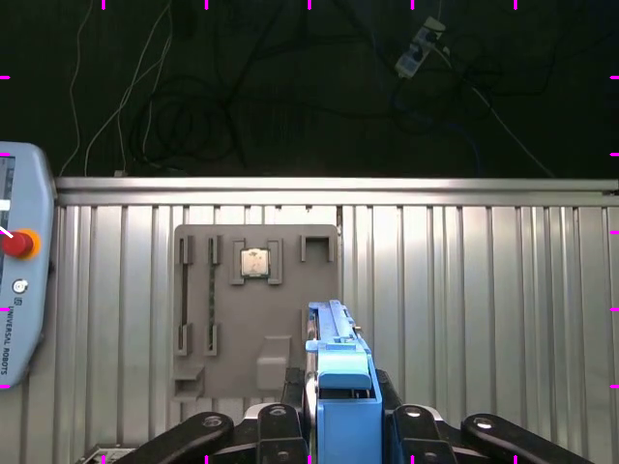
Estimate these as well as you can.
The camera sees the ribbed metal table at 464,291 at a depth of fifty centimetres.
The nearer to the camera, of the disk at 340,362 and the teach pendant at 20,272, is the disk.
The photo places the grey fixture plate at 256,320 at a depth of forty-eight centimetres.
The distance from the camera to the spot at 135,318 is forty-nine centimetres.
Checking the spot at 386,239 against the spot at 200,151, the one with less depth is the spot at 386,239.
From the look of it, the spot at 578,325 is fifty centimetres from the camera.
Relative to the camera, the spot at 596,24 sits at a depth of one hundred forty-one centimetres.
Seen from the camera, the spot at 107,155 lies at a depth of one hundred thirty-three centimetres.
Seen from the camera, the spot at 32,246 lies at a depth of forty-five centimetres.
